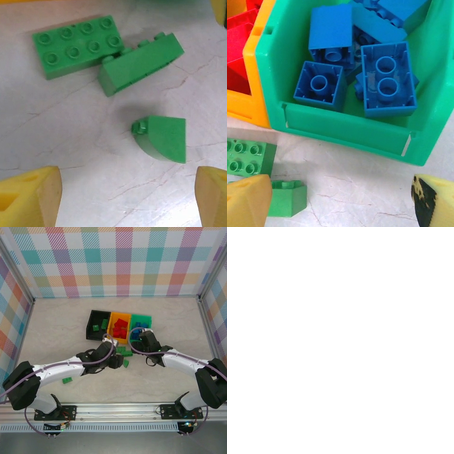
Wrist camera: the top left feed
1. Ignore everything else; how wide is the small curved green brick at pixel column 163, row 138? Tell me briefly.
I'd say 0.025 m.
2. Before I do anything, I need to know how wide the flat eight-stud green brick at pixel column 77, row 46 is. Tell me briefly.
Something like 0.034 m.
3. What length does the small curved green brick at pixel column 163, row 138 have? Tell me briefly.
I make the small curved green brick at pixel column 163, row 138 about 0.040 m.
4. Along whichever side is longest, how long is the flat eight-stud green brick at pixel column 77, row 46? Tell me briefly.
I'd put the flat eight-stud green brick at pixel column 77, row 46 at 0.063 m.
